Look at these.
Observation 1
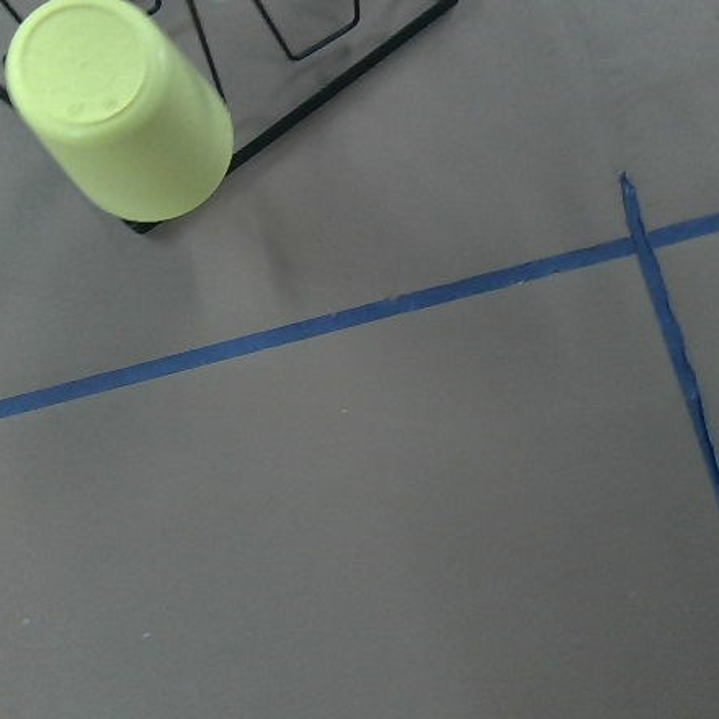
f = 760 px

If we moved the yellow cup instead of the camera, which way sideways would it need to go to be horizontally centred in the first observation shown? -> right
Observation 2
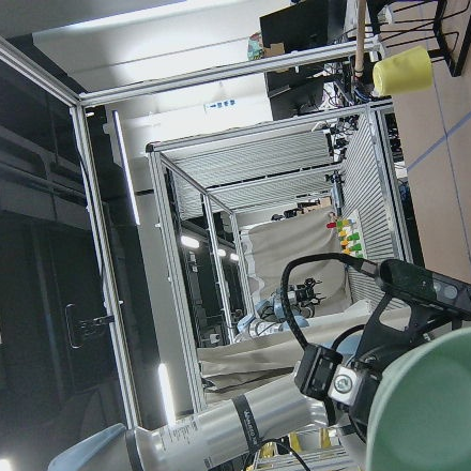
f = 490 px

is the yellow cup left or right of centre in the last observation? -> right
